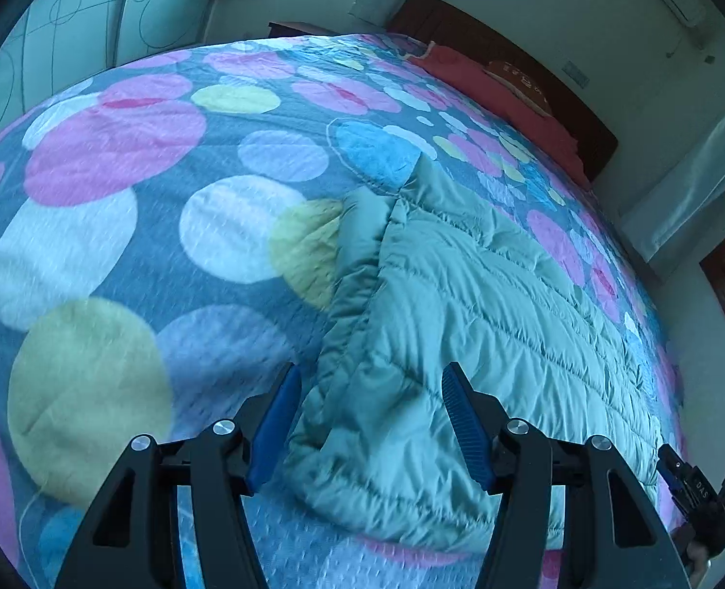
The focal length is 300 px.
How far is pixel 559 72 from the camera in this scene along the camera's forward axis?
104.6 cm

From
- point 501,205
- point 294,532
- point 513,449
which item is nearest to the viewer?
point 513,449

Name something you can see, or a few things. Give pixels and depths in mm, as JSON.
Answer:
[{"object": "pale green quilted puffer jacket", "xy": [469, 312], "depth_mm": 153}, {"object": "red pillow", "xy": [494, 88], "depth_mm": 954}]

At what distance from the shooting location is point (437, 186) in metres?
0.23

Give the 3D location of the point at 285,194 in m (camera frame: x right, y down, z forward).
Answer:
(-0.056, -0.072, 0.202)

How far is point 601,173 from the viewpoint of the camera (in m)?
1.28

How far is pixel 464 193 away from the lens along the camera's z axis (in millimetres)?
242

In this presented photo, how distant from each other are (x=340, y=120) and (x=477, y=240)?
22.0cm

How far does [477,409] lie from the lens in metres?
0.08

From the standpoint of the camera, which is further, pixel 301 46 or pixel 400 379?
pixel 301 46

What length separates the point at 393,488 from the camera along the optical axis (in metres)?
0.10

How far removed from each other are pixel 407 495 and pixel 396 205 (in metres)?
0.18

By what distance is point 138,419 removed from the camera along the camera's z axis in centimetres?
9.7

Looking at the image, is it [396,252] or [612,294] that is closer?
[396,252]

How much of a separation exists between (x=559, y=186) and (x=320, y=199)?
0.84 meters

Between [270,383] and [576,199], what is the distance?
1.05m

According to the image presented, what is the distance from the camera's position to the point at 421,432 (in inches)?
4.62

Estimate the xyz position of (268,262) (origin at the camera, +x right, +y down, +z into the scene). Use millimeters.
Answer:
(-55, -19, 168)
